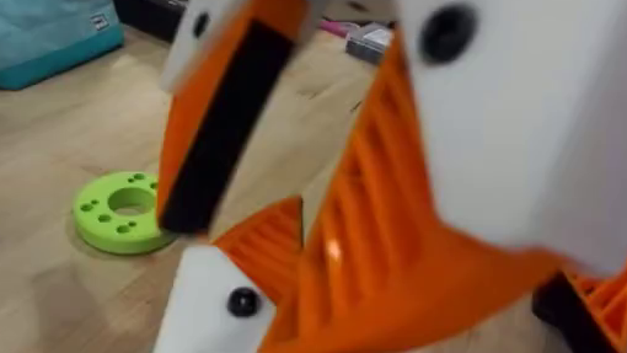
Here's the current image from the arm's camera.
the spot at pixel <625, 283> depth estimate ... 10.2 centimetres
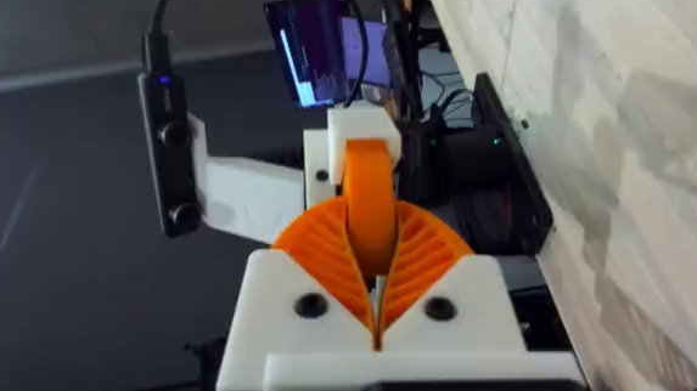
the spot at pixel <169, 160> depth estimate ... 32.7 centimetres
